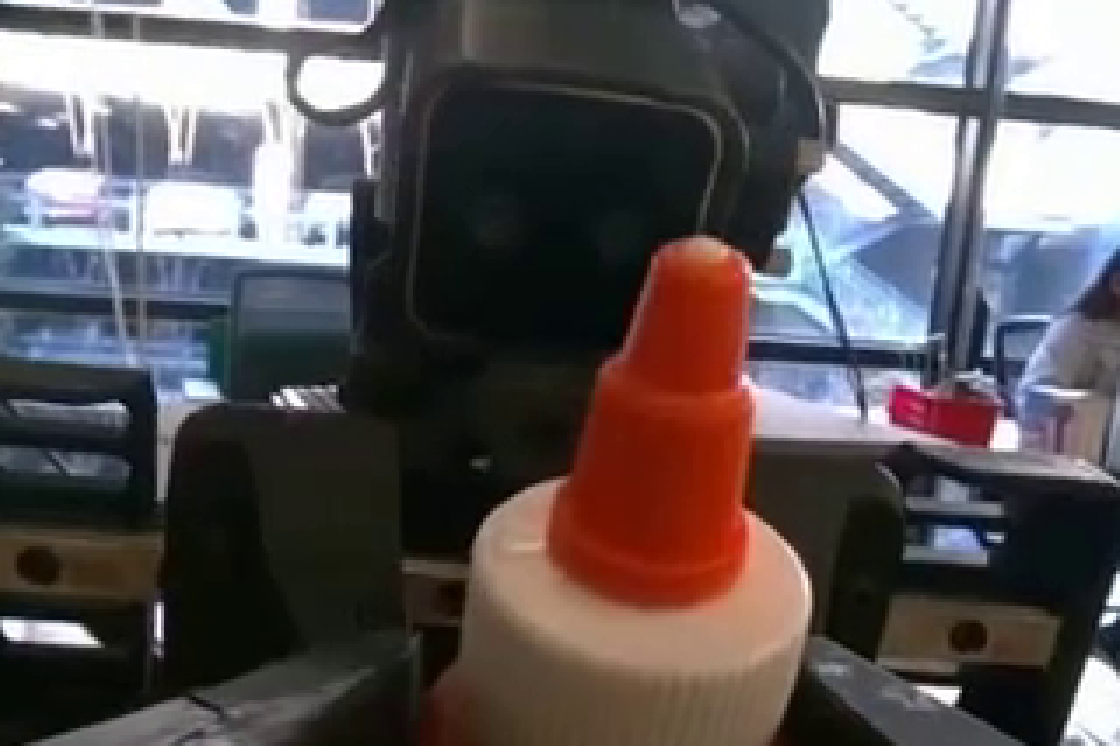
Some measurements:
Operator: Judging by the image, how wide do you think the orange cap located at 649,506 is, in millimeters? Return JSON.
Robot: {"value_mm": 12}
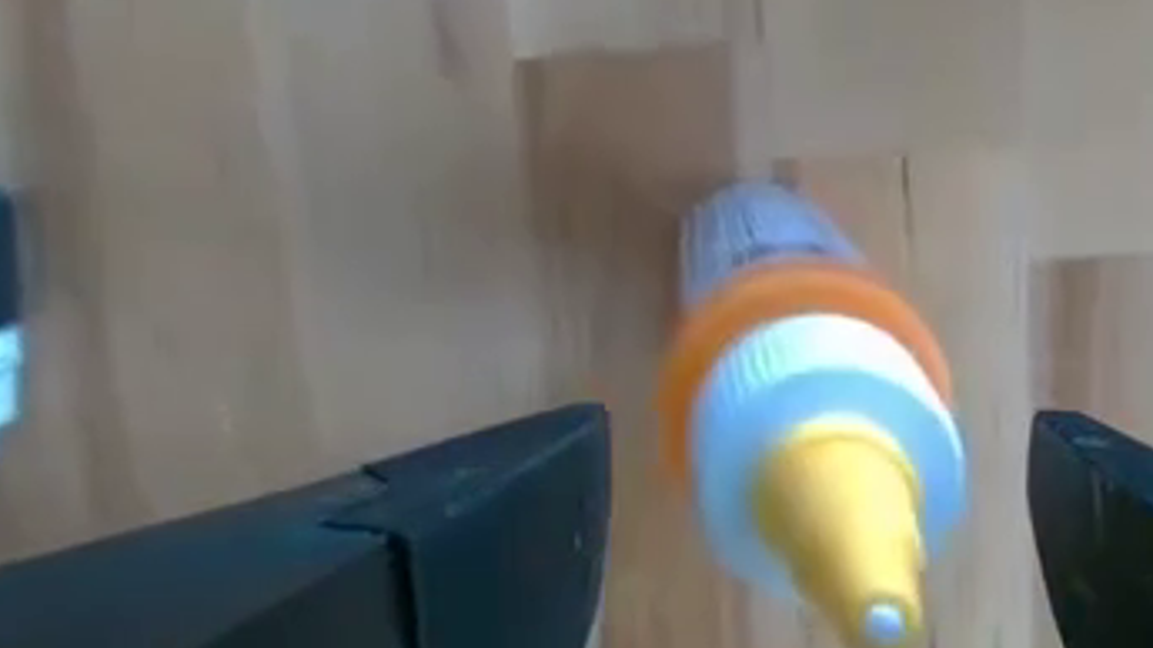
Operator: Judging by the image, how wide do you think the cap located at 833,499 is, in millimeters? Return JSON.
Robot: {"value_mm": 14}
